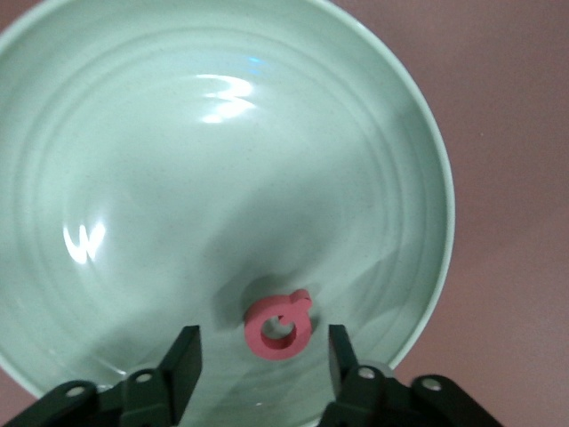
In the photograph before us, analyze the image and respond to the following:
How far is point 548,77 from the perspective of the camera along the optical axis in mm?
155

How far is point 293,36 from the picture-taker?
129mm

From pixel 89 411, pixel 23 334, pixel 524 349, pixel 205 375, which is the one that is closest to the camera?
pixel 89 411

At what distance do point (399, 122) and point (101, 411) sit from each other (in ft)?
0.47

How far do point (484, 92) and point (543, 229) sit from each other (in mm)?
79

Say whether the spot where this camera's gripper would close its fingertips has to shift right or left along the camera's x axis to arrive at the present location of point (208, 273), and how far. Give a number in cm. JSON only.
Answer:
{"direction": "left", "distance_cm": 2.6}

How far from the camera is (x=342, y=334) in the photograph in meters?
0.14

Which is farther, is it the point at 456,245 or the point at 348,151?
the point at 456,245

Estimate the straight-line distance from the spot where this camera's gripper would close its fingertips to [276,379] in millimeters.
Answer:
26

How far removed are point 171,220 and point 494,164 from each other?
15.4cm

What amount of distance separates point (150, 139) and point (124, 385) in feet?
0.30

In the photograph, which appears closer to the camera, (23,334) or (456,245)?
(23,334)

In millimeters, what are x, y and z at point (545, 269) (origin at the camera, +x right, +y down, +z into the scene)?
(138, 29, 182)

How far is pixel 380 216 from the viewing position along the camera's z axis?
0.16 metres

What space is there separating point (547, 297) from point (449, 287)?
0.06 meters

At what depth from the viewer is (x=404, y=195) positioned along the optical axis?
15.1 cm

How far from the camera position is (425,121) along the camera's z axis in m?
0.13

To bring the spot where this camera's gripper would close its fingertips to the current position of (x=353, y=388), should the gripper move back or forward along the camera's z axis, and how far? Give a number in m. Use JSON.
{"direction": "back", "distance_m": 0.058}

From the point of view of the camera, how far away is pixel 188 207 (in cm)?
15.3

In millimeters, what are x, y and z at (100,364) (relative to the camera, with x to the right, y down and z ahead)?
(-86, 69, 158)

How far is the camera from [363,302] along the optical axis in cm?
17.0

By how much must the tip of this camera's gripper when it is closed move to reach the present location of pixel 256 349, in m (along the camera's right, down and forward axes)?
(-0.004, 0.005, 0.003)

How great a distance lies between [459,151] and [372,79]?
6.1cm

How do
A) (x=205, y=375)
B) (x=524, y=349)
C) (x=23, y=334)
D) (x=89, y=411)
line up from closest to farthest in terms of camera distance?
(x=89, y=411) → (x=23, y=334) → (x=205, y=375) → (x=524, y=349)

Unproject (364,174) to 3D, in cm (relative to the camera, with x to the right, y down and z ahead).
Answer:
(3.5, -1.8, 15.4)

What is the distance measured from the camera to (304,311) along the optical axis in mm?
165
